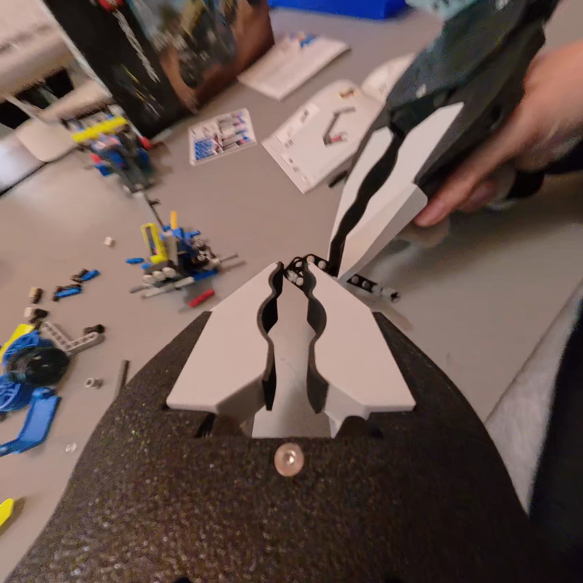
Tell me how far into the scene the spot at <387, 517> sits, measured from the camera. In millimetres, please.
43 mm
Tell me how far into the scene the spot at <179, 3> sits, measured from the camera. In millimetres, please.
276 mm
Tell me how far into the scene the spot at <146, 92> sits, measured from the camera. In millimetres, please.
299 mm
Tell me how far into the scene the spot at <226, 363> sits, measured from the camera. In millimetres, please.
75 mm
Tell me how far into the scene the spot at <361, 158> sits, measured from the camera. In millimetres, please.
168 mm
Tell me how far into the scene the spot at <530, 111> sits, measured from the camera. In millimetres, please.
118 mm
